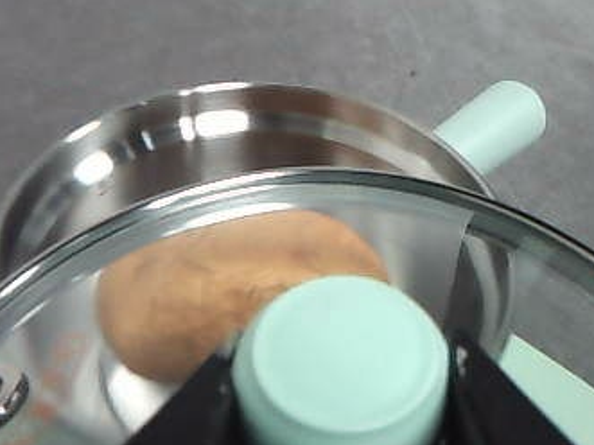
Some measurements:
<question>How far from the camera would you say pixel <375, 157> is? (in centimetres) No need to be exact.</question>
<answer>~31 centimetres</answer>
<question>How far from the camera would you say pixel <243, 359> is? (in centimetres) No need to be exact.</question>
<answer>~11 centimetres</answer>
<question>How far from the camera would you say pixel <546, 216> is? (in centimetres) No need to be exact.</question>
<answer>~46 centimetres</answer>
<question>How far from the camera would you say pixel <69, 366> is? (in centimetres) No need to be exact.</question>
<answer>~18 centimetres</answer>
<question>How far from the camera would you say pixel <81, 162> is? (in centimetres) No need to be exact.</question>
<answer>~28 centimetres</answer>
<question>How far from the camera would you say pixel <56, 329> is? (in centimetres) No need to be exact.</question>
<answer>~18 centimetres</answer>
